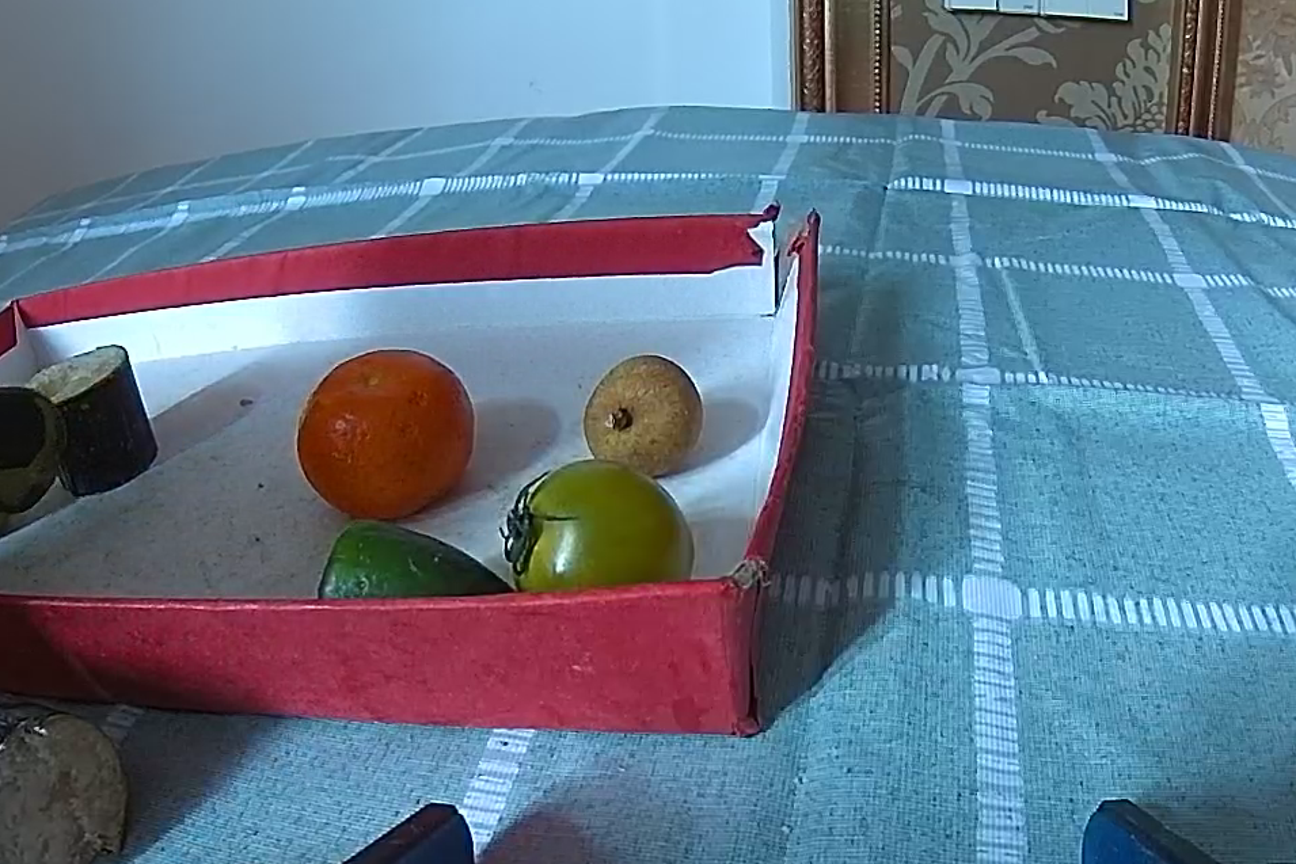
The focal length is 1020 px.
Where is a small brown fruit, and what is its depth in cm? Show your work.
Position in the image: (642, 414)
Edges: (592, 394), (700, 432)
Span in the image = √((700 - 592)² + (432 - 394)²) = 114 px
Physical span ≈ 2.7 cm
Depth = focal length × physical span / span in the image = 1020 × 2.7 / 114 = 24.2 cm
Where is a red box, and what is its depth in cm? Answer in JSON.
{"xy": [197, 634], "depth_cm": 16.3}
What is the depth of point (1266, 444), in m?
0.26
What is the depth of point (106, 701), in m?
0.18
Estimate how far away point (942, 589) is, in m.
0.21
